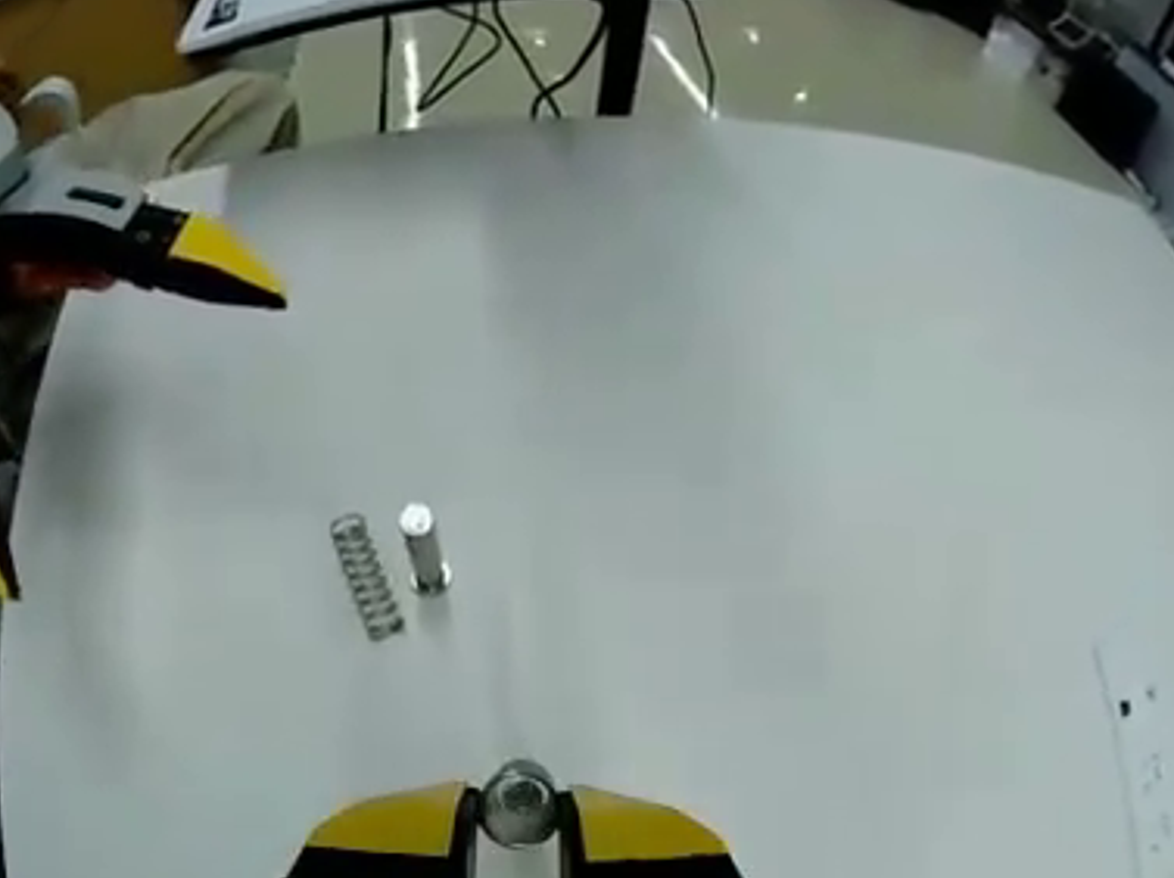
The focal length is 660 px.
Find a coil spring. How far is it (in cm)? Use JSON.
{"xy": [359, 555], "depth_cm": 27.1}
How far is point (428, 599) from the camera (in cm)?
26.7
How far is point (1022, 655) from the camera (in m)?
0.26
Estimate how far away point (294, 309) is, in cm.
33.7
